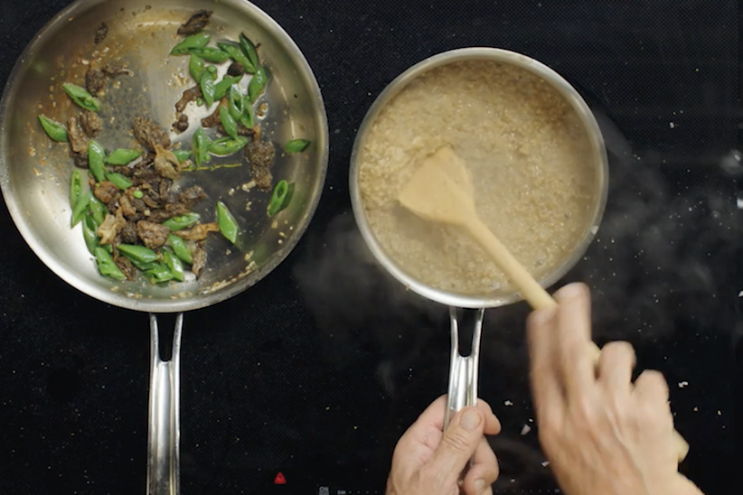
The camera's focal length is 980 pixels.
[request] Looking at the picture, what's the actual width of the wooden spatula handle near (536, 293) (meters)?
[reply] 0.015
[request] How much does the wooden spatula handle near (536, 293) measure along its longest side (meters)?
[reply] 0.236
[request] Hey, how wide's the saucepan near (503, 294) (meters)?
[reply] 0.186
